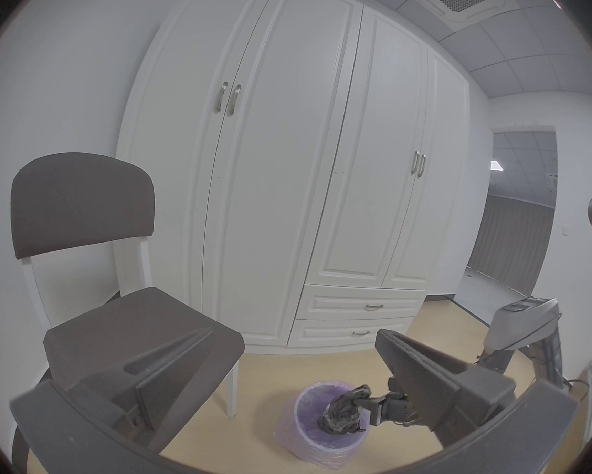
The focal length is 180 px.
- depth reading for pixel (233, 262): 63 centimeters
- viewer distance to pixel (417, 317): 139 centimeters
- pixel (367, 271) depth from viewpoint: 76 centimeters
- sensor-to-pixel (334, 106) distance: 55 centimeters
